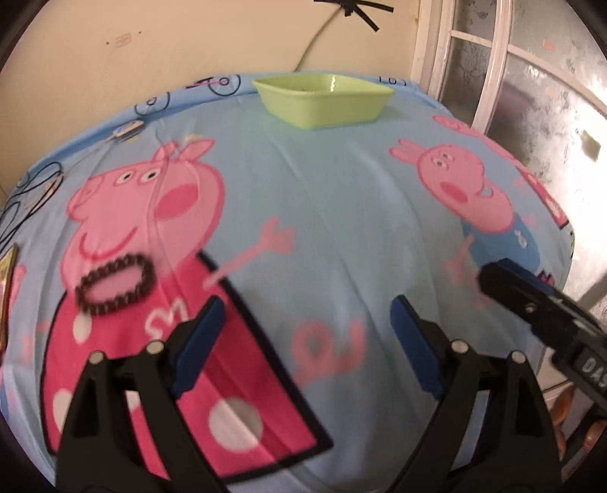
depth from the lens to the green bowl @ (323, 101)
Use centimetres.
23.0 cm.
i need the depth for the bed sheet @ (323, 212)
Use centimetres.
16.9 cm.
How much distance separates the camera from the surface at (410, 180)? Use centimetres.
20.5 cm.
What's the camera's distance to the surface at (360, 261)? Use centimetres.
14.3 cm.
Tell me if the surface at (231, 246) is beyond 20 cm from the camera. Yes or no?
No.
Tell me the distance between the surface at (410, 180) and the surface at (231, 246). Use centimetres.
17.2 cm.
